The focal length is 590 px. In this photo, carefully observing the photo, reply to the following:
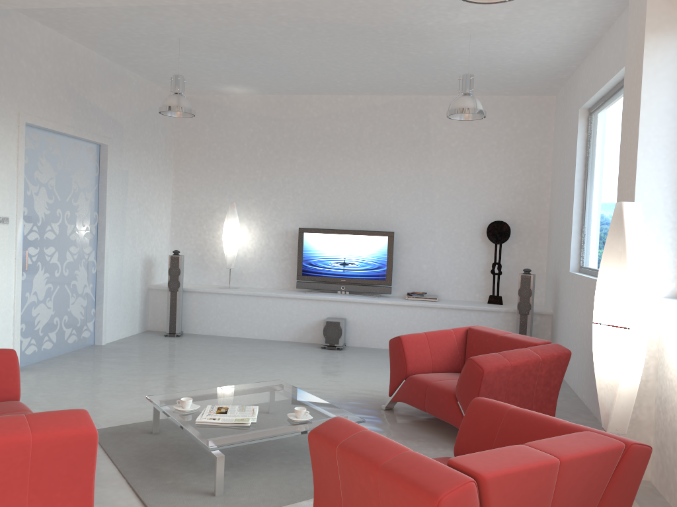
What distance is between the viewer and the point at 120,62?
722 centimetres

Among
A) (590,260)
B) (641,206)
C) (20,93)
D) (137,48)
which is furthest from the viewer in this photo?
(137,48)

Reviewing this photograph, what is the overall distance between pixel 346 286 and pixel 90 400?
4017 mm

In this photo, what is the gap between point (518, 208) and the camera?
804 centimetres

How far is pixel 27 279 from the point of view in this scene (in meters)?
6.04

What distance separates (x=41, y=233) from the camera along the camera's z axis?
6210 millimetres

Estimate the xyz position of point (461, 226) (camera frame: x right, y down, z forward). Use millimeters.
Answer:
(1713, -383, 8189)

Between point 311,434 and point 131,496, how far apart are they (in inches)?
52.9

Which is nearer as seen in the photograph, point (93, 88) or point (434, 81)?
point (93, 88)

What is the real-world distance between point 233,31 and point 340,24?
44.5 inches

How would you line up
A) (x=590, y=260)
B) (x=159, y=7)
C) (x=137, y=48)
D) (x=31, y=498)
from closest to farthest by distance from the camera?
(x=31, y=498) → (x=159, y=7) → (x=590, y=260) → (x=137, y=48)

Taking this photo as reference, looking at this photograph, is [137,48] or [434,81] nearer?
[137,48]

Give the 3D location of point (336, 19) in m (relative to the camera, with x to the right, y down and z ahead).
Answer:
(-0.02, -2.17, 5.44)

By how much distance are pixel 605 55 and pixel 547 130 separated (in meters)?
2.51

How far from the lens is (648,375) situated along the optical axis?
380 cm

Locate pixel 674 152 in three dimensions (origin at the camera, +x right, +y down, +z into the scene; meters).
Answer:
(2.14, -0.64, 3.74)

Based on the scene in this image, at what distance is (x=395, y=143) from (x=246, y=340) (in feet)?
11.3

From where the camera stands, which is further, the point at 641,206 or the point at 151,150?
the point at 151,150

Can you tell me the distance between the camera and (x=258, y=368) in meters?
6.40

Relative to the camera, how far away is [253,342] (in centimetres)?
788

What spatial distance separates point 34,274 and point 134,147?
7.82 ft

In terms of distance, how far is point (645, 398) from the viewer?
12.5 feet

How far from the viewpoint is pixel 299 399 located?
4.30 m
